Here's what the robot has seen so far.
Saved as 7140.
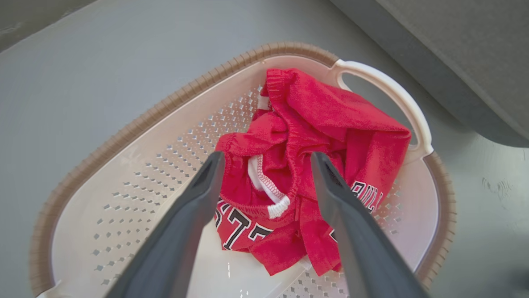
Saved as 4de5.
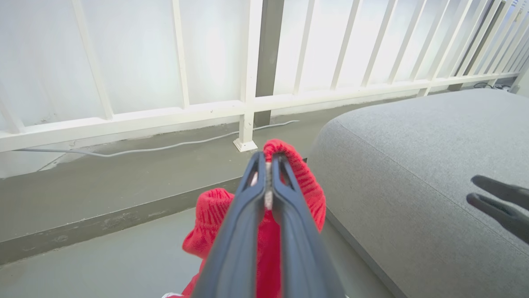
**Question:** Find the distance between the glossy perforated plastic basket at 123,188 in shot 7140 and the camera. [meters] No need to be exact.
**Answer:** 0.19

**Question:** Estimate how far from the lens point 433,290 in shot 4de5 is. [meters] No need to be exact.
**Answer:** 0.37

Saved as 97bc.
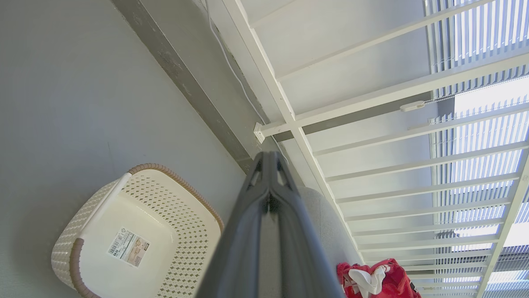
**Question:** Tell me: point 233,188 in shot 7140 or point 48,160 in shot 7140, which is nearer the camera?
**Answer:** point 233,188 in shot 7140

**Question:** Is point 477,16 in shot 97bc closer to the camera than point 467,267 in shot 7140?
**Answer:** No.

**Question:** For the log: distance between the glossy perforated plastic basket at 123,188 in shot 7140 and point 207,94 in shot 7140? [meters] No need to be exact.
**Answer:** 0.11

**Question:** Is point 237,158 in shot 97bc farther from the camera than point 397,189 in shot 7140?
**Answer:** Yes.

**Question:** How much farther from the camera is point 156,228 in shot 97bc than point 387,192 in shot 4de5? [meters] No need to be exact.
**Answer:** 0.09

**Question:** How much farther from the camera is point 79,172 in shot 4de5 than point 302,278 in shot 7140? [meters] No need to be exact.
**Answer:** 0.38

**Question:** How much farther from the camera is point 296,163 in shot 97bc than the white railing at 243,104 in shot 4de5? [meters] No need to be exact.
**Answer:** 0.59

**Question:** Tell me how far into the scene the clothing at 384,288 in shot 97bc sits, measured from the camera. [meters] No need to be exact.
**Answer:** 0.53

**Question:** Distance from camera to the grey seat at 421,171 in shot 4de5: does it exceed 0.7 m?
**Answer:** No.

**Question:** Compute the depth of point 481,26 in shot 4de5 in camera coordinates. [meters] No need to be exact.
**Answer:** 1.31

